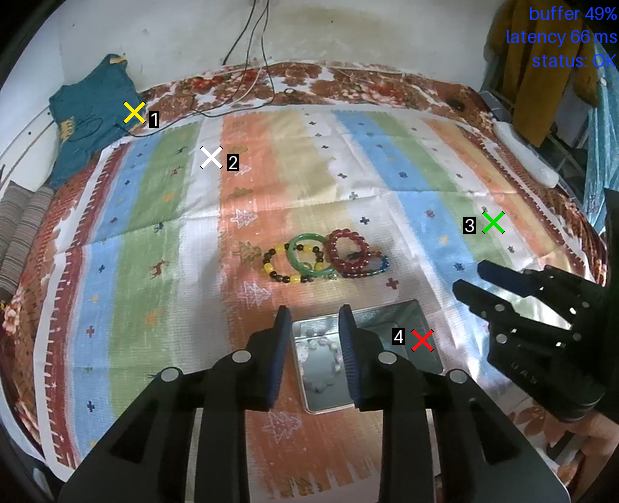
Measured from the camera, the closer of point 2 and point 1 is point 2.
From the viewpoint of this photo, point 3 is 43.1 cm away.
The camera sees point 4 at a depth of 22.8 cm.
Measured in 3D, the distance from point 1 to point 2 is 50.3 cm.
